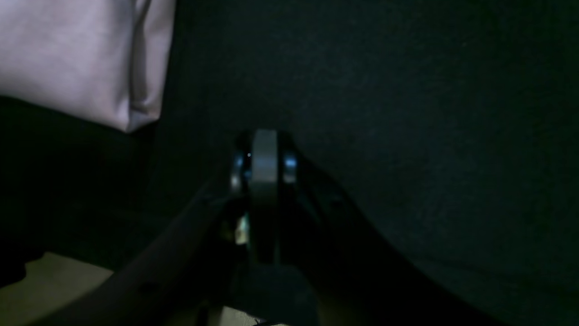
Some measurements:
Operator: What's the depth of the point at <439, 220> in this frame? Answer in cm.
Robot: Looking through the camera, the point at <439, 220> is about 15 cm away.
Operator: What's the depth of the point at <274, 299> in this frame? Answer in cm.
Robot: Looking through the camera, the point at <274, 299> is about 16 cm away.
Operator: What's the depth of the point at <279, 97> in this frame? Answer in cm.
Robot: Looking through the camera, the point at <279, 97> is about 16 cm away.
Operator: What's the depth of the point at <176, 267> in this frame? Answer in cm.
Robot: Looking through the camera, the point at <176, 267> is about 6 cm away.
